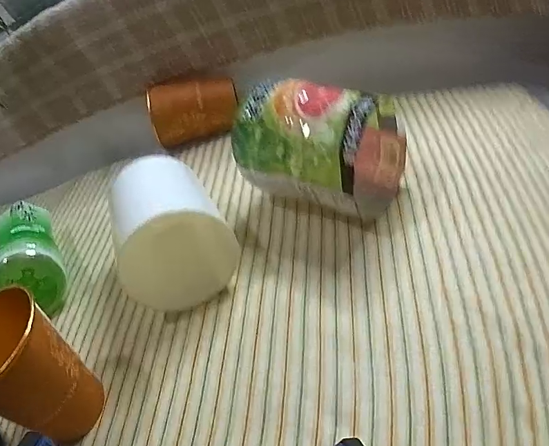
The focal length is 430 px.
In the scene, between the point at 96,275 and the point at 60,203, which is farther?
the point at 60,203

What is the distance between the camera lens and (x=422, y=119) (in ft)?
1.197

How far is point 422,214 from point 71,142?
16.27 inches

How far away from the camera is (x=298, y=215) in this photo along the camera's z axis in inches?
12.26

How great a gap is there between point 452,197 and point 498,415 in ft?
0.516

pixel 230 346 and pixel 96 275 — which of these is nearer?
pixel 230 346

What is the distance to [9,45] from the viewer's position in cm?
38.2

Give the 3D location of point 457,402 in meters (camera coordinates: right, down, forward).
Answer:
(0.093, 0.080, 0.181)

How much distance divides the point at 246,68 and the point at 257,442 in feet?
1.183

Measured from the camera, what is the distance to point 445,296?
22.8cm

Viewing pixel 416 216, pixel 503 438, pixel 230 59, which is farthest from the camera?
pixel 230 59

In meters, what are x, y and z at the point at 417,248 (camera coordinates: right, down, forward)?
(0.091, 0.012, 0.259)

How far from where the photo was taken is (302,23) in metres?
0.394

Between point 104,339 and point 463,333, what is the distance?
0.231 meters

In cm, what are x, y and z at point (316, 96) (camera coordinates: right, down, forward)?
(2.9, -8.2, 26.5)

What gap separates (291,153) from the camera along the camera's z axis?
0.869 ft

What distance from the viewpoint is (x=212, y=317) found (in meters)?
0.260

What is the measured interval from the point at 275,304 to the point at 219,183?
5.93 inches

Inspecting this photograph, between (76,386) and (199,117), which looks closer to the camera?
(76,386)

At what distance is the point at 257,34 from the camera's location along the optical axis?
0.402 m

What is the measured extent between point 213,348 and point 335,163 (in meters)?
0.131

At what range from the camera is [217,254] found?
25.6 centimetres

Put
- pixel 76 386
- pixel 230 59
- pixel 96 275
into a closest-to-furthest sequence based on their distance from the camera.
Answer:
pixel 76 386 < pixel 96 275 < pixel 230 59
